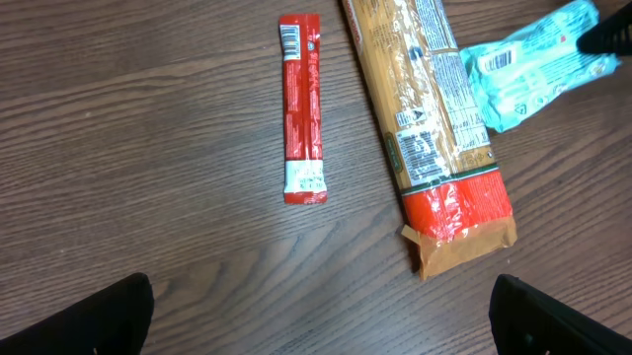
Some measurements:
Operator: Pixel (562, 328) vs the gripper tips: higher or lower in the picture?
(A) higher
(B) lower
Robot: B
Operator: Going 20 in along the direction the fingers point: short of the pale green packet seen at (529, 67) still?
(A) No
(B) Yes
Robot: A
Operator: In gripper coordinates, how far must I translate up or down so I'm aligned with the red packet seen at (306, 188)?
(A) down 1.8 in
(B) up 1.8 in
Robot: A
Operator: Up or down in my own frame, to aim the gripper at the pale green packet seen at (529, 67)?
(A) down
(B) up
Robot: B
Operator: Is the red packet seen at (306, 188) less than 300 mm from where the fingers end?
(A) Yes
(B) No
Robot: A
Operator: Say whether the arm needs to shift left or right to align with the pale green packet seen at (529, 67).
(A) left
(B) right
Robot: B
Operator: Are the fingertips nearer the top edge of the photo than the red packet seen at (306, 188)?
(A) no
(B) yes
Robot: A
